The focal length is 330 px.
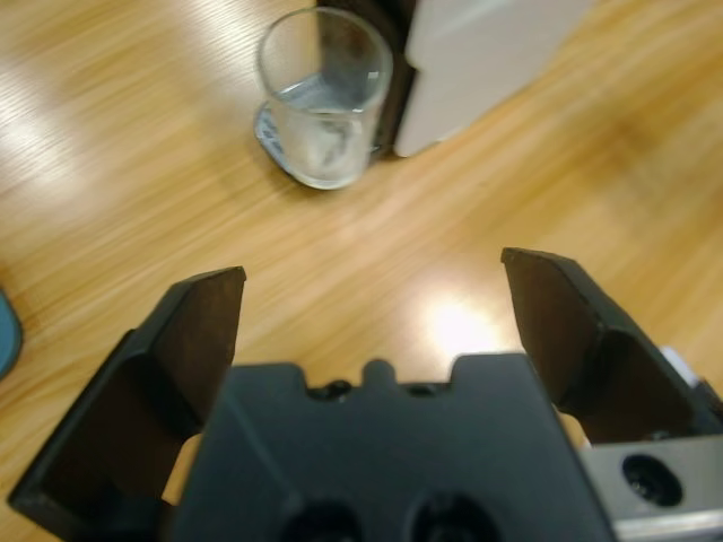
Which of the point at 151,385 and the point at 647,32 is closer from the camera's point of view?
the point at 151,385

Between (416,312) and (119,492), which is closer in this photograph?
(119,492)

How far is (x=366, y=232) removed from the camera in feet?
0.934

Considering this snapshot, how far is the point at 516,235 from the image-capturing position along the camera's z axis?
0.301 m

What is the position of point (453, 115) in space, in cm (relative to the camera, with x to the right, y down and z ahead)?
(7.1, -14.9, 28.1)

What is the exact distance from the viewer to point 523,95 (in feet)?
1.088

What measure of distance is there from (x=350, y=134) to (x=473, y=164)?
5.97 inches

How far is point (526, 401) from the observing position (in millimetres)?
50

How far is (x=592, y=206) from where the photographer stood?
317 mm

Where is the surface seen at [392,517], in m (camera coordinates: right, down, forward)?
(0.003, 0.027, 0.040)

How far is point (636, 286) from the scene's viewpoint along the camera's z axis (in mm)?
306

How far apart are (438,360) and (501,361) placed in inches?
8.73

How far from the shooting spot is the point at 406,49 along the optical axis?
0.599 feet

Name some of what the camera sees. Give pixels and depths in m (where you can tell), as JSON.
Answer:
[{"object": "small clear tumbler", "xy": [325, 102]}, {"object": "white coffee machine", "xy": [486, 58], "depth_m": 0.232}]

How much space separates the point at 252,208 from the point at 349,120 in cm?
12.4

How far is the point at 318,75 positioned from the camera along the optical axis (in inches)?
10.15

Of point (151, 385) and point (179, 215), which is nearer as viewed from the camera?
point (151, 385)

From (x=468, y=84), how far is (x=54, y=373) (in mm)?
366
